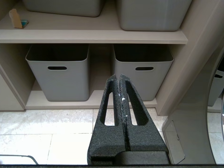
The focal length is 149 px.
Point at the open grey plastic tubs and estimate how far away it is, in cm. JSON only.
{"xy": [58, 69], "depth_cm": 63.5}
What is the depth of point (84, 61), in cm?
61.3
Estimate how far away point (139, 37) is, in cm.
54.0
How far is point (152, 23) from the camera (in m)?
0.534
